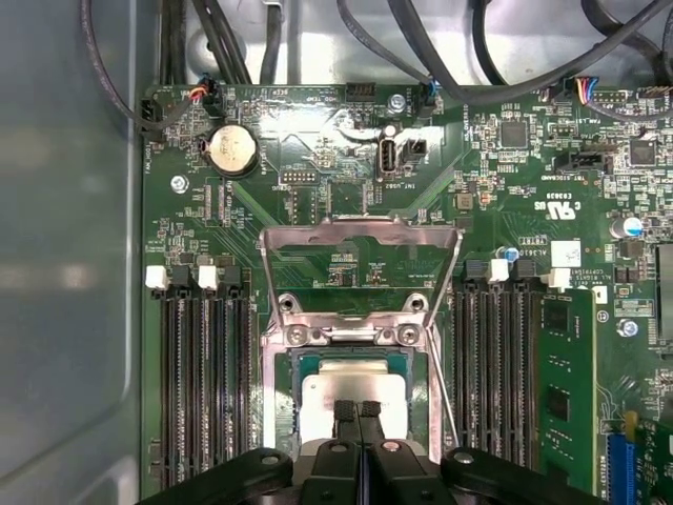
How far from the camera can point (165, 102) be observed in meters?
0.181

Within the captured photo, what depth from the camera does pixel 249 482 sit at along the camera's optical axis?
0.095 metres

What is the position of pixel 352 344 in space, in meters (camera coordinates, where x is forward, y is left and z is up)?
(0.175, -0.008, -0.037)

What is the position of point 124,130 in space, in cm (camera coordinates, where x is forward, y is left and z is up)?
(16.9, 8.6, 5.2)

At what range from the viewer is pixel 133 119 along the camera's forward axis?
0.160 metres

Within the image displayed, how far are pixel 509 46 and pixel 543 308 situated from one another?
0.125m

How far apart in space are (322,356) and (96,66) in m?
0.135

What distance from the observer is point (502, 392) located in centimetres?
17.7

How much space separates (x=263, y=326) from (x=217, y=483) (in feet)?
0.287

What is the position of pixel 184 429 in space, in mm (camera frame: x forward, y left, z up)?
(175, 63, -73)

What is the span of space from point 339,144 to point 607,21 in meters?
0.123

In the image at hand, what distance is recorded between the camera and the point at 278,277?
178 millimetres

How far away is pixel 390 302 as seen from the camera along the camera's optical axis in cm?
18.0

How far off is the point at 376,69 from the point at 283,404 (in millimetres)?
157

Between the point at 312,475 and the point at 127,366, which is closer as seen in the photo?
the point at 312,475

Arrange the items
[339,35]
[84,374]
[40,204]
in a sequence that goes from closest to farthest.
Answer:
[40,204] → [84,374] → [339,35]

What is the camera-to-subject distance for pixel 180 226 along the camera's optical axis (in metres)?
0.180

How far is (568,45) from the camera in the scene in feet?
0.649

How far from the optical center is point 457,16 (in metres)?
0.197

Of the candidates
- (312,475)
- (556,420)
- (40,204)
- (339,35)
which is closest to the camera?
(312,475)

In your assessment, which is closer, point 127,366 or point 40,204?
point 40,204

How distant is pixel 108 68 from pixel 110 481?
15.8 centimetres
